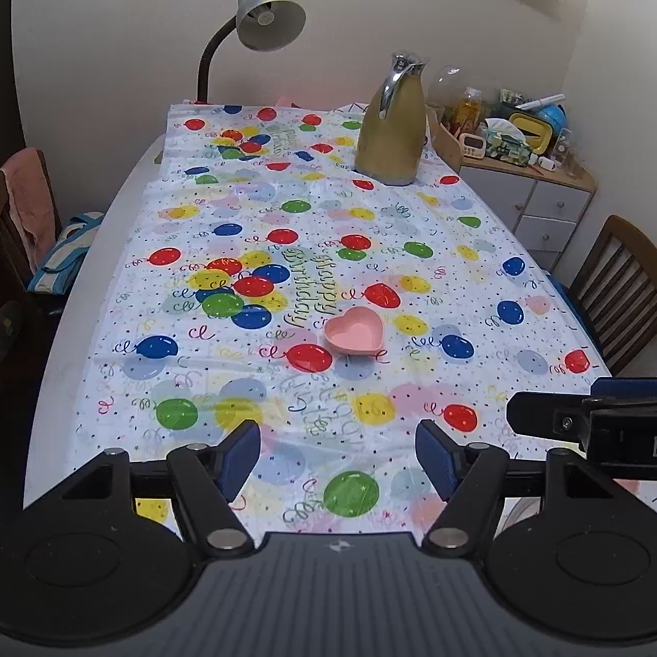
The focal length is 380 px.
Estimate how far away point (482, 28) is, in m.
0.823
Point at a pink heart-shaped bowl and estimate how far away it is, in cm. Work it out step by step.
Pixel: (353, 329)
Edges: (323, 328), (383, 332)
Size in pixels = √((383 − 323)² + (332 − 328)²) = 60 px
True size ≈ 7.1 cm
Distance = focal length × true size ÷ size in pixels = 380 × 7.1 ÷ 60 = 45.0 cm
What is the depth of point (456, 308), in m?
0.512
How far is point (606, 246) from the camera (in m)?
1.000
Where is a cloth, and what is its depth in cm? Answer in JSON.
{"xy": [252, 213], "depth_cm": 60.2}
